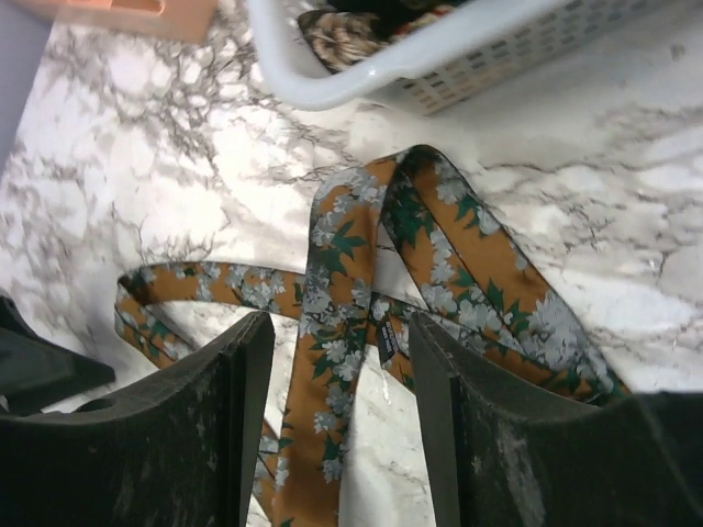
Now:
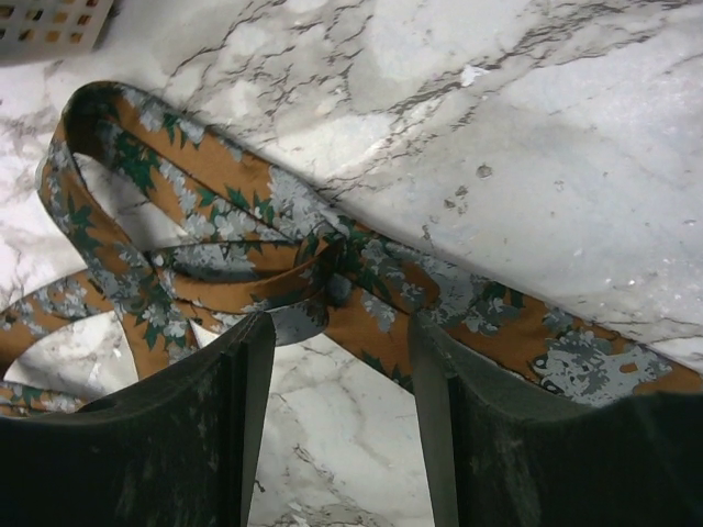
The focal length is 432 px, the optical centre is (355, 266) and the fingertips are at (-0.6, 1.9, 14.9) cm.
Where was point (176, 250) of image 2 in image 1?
[408, 307]
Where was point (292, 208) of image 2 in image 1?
[551, 334]
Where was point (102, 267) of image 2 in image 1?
[326, 288]
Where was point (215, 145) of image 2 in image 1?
[504, 245]
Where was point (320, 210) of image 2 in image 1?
[588, 353]
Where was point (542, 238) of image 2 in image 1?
out of view
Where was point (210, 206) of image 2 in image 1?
[463, 289]
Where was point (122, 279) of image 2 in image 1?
[334, 307]
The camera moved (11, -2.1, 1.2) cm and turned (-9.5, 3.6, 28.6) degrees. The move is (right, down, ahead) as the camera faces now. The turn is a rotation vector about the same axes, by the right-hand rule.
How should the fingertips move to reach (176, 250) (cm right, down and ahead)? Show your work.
Same point in image 1: (408, 307)
Lens distortion: small
With the camera's turn undone = (408, 307) rotated by (9.5, -3.6, -28.6) degrees = (377, 214)
Parallax in x = 377 - 176 = 201 px
Pixels from centre = 377 - 355 = 22 px
Depth = (focal length * move right - pixels from centre * move ahead) / parallax = (432 * 11 - 22 * 1.2) / 201 = (4752 - 26.4) / 201 = 4725.6 / 201 = 23.5 cm
Right of the camera = (x - centre x) * depth / focal length = (176 - 355) * 23.5 / 432 = -9.7 cm
Down from the camera = (y - centre y) * depth / focal length = (250 - 266) * 23.5 / 432 = -0.9 cm
From the fingertips = (right, down, depth) - fingertips = (-9.7, -0.9, 23.5) - (-0.6, 1.9, 14.9) = (-9.1, -2.8, 8.6) cm
Would the fingertips close on that exact spot? no
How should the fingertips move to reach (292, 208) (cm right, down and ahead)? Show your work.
Same point in image 1: (551, 334)
Lens distortion: small
With the camera's turn undone = (551, 334) rotated by (9.5, -3.6, -28.6) degrees = (512, 171)
Parallax in x = 512 - 292 = 220 px
Pixels from centre = 512 - 355 = 157 px
Depth = (focal length * move right - pixels from centre * move ahead) / parallax = (432 * 11 - 157 * 1.2) / 220 = (4752 - 188.4) / 220 = 4563.6 / 220 = 20.7 cm
Right of the camera = (x - centre x) * depth / focal length = (292 - 355) * 20.7 / 432 = -3.0 cm
Down from the camera = (y - centre y) * depth / focal length = (208 - 266) * 20.7 / 432 = -2.8 cm
From the fingertips = (right, down, depth) - fingertips = (-3.0, -2.8, 20.7) - (-0.6, 1.9, 14.9) = (-2.4, -4.7, 5.8) cm
Would the fingertips close on that exact spot? no
